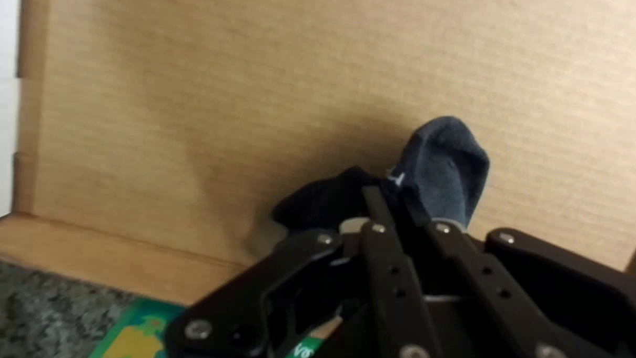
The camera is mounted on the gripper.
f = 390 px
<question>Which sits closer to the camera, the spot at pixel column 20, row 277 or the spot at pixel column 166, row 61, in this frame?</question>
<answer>the spot at pixel column 166, row 61</answer>
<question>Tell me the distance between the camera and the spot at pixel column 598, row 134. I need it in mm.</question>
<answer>221 millimetres</answer>
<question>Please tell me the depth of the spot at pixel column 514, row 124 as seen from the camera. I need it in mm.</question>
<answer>220 millimetres</answer>
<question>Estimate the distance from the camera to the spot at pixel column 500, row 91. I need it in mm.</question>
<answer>215 millimetres</answer>
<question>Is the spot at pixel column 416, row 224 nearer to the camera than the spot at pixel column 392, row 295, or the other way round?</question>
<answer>the spot at pixel column 392, row 295</answer>
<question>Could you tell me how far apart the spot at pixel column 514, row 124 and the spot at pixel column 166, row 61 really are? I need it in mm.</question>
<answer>199 millimetres</answer>
